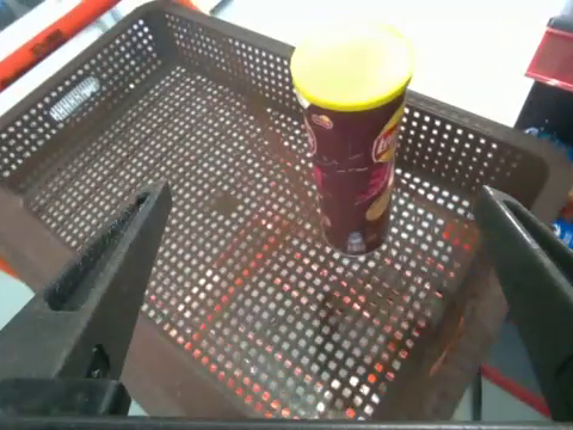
<question>Depth comparison between the point at column 448, row 134 and the point at column 264, row 195: which is farther? Format: JSON</question>
<answer>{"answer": "point at column 264, row 195"}</answer>
<question>Estimate depth: the point at column 222, row 65. Use centimetres. Format: JSON</question>
<answer>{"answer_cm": 52.6}</answer>
<question>How big is the depth gap between the point at column 346, row 332 and the point at column 351, row 192? Use centimetres. Format: JSON</question>
<answer>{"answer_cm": 7.5}</answer>
<question>What's the z-distance of the point at column 384, row 275 from the camera? Use centimetres. Format: JSON</question>
<answer>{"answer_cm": 39.2}</answer>
<question>What distance separates the point at column 565, row 399 from the camera? Use centimetres. Format: JSON</question>
<answer>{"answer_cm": 8.2}</answer>
<question>How far apart are the point at column 346, row 332 and the point at column 264, row 195 in real space, point to point? Use centimetres. Format: JSON</question>
<answer>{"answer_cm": 18.3}</answer>
